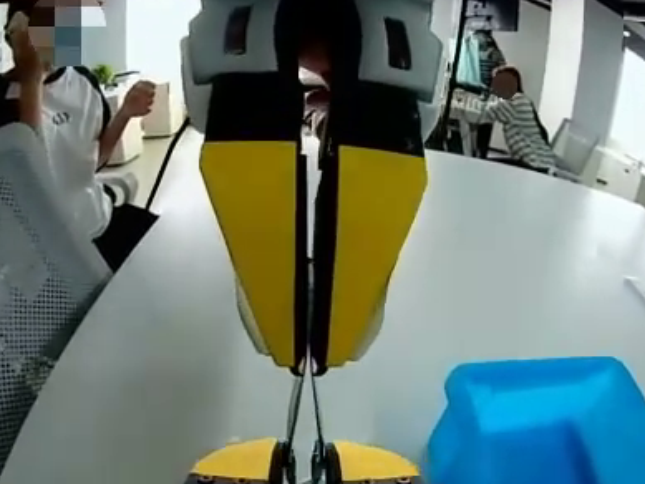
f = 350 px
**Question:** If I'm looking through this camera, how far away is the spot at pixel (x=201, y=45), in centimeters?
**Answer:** 8.1 centimeters.

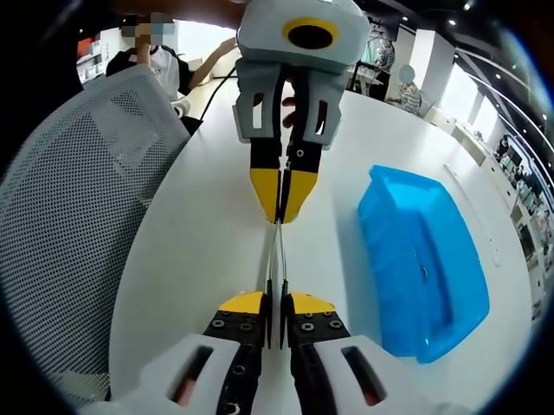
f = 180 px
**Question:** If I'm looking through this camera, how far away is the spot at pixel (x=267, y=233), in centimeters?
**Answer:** 15.7 centimeters.

